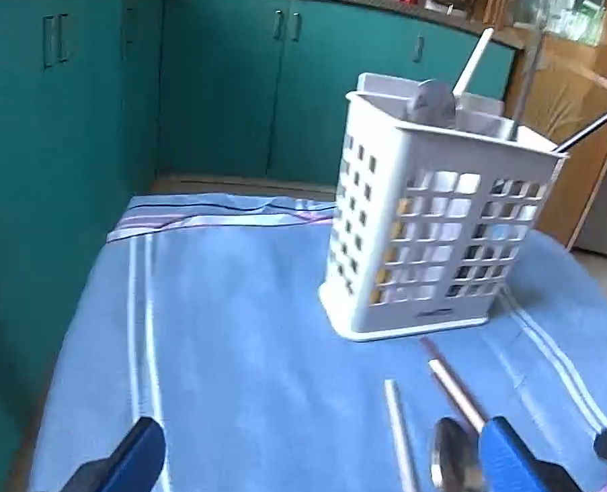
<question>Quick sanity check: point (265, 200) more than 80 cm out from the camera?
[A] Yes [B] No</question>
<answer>[B]</answer>
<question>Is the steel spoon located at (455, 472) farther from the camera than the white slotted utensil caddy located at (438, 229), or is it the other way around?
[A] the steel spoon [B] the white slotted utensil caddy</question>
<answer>[B]</answer>
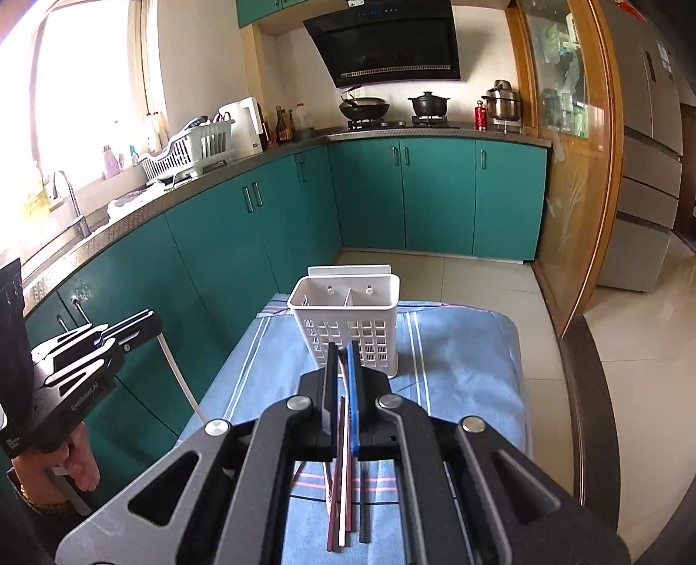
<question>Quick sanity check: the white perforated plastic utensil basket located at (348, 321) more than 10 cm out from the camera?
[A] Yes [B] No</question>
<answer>[A]</answer>
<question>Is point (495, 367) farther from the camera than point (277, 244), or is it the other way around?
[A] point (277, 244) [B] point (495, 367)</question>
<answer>[A]</answer>
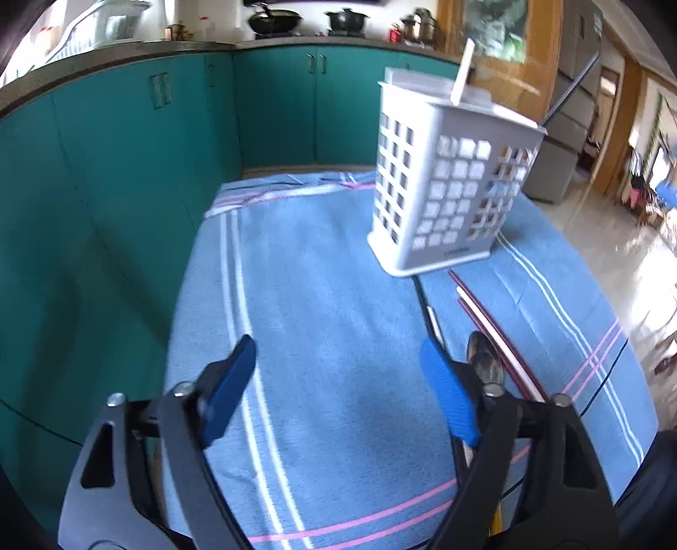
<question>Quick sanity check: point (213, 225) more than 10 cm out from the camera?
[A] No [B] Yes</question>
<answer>[B]</answer>
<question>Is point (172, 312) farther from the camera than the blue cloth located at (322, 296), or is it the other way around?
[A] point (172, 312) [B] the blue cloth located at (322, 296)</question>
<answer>[A]</answer>
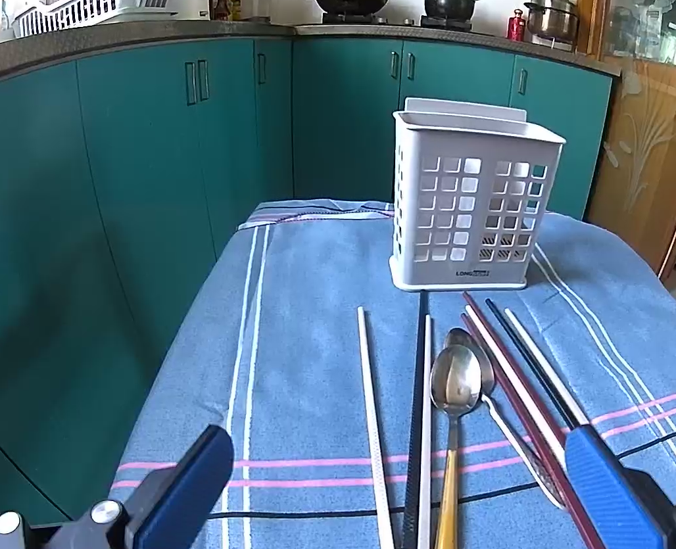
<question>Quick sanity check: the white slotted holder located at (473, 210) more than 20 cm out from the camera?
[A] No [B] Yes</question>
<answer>[B]</answer>
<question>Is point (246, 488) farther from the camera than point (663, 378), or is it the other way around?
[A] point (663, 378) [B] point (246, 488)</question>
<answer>[A]</answer>
